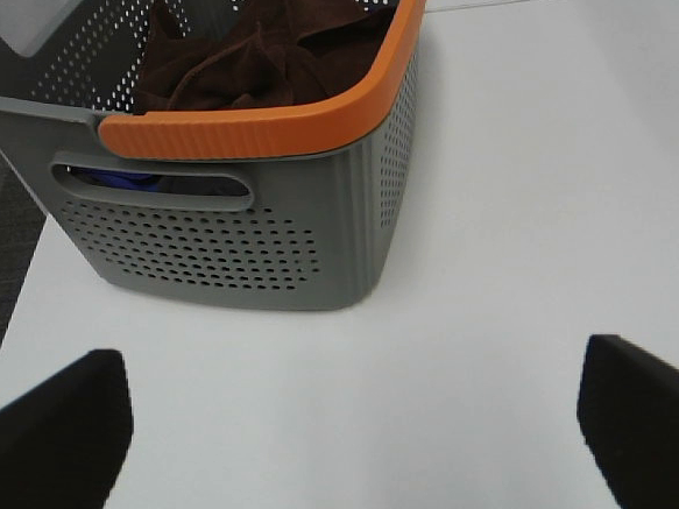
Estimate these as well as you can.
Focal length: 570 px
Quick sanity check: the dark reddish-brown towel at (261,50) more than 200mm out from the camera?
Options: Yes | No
Yes
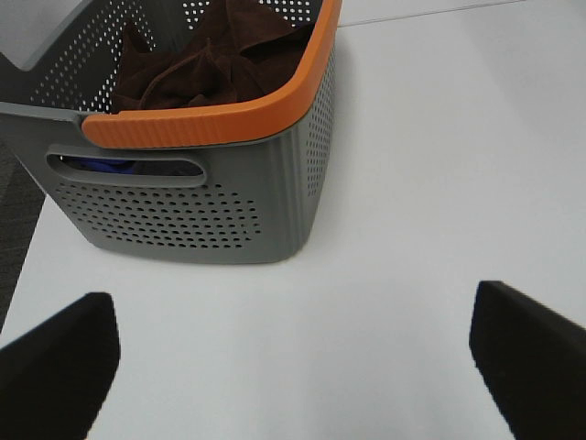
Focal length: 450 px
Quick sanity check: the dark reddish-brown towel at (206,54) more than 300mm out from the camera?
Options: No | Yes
Yes
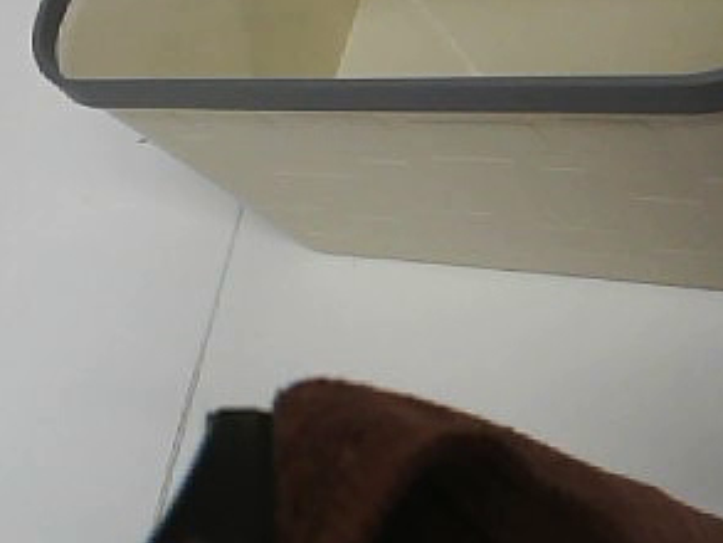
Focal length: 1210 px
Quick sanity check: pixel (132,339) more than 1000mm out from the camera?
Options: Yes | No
No
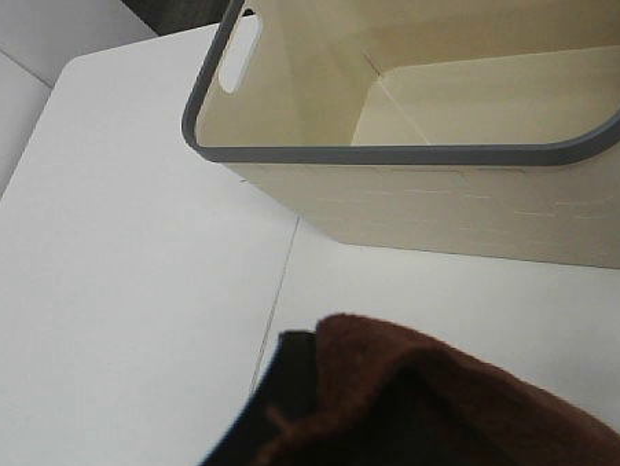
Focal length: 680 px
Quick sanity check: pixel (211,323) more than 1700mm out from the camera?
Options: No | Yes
No
